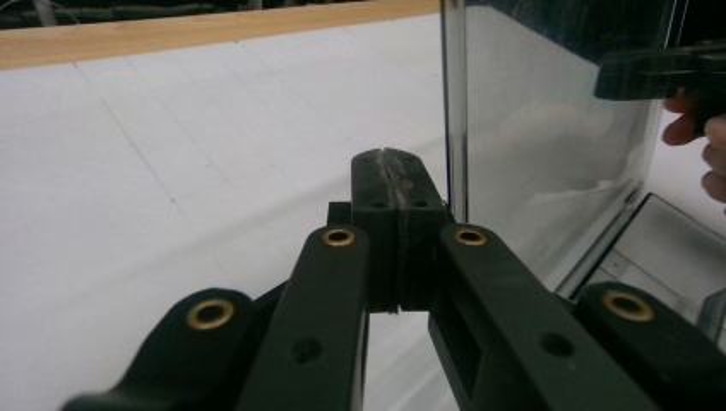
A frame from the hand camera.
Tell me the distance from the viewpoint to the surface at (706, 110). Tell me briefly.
Looks like 20.8 centimeters.
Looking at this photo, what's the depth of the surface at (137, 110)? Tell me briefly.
Around 23.8 centimeters.
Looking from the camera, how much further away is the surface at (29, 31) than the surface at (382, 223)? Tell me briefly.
Close to 20.7 centimeters.
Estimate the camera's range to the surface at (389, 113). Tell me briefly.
Somewhere near 29.9 centimeters.
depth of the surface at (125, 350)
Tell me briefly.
Somewhere near 14.2 centimeters.
